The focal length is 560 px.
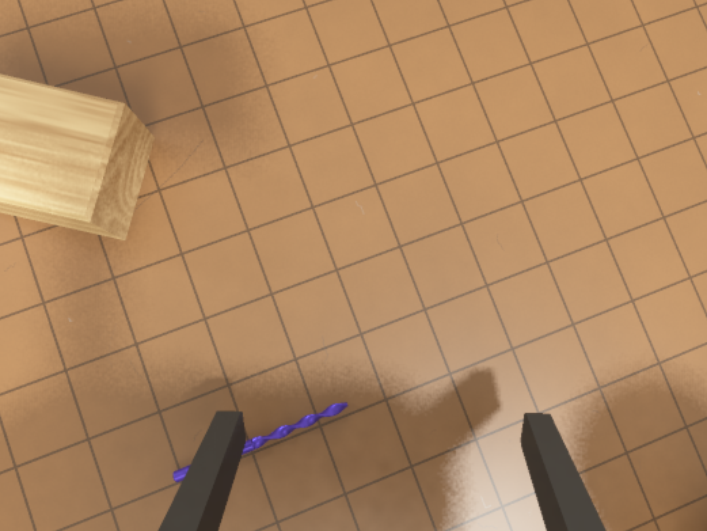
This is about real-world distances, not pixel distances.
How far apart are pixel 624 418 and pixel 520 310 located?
0.049 m

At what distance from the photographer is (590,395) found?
0.178 meters

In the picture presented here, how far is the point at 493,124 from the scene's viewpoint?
192 millimetres

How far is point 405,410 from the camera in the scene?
17.7cm

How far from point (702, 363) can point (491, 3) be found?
0.469ft

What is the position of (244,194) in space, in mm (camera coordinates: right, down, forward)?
(-35, -23, 186)

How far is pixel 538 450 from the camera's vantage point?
0.137 metres

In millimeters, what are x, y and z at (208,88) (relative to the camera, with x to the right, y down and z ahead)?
(-48, -59, 192)

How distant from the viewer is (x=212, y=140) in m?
0.189

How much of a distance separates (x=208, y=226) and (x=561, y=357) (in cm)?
12.3

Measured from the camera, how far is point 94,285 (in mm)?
181

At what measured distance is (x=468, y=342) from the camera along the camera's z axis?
18.0cm

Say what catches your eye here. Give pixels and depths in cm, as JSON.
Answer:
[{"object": "block", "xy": [44, 151], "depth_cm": 15.9}]

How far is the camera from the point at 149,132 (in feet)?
0.600

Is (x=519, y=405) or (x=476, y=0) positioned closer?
(x=519, y=405)

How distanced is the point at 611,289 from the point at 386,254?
77mm
